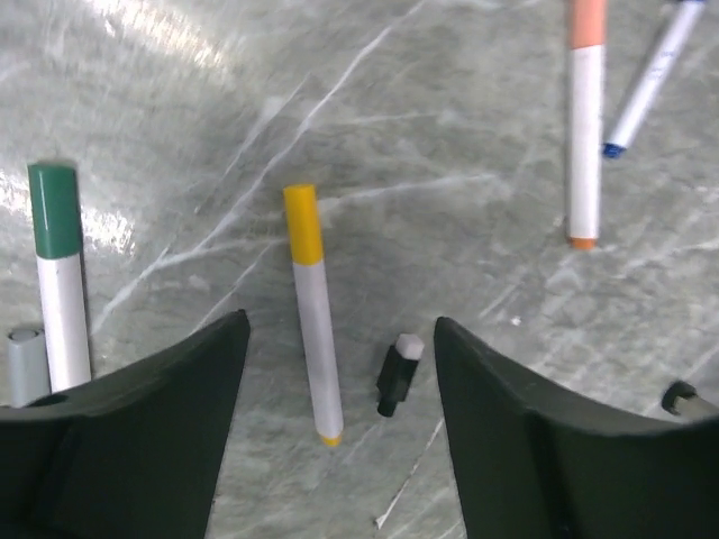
Would 'it's to the right of the loose black cap seen at (x=398, y=374)' be a correct hint for locating the orange-capped pen seen at (x=584, y=112) in this photo?
yes
From this camera angle, which side of the green cap seen at (x=53, y=208) should you search to find the loose black cap seen at (x=398, y=374): left or right?
right
Would sliding the yellow cap seen at (x=301, y=225) rightward in the image start closing the horizontal gap to the orange-capped pen seen at (x=584, y=112)?
yes
For 'the gripper does not have the green cap seen at (x=53, y=208) on its ___ side' to be accurate in the camera view, which word goes in the blank, right or left?
right
If your eyes travel down the frame, which of the loose black cap seen at (x=398, y=374) or the orange-capped pen seen at (x=584, y=112) is the final one they meet?
the loose black cap
